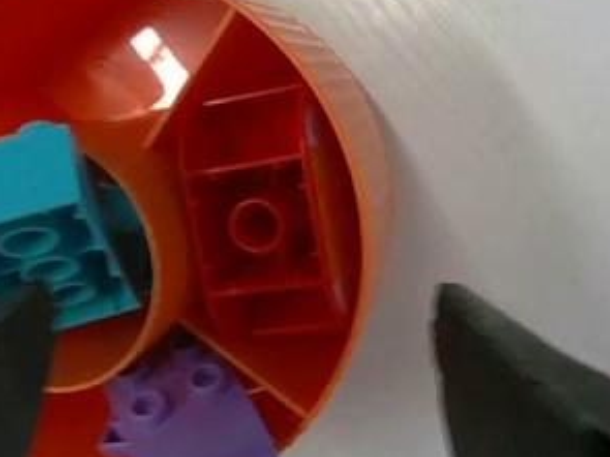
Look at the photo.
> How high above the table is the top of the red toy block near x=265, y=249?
10.4 centimeters
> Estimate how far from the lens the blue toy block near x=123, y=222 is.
19.2 centimeters
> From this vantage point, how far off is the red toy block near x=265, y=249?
19.4 centimeters
